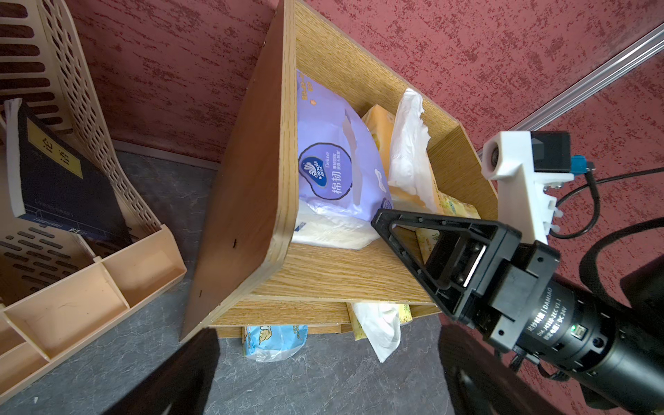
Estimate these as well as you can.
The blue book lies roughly 37.9 cm from the fingertips.
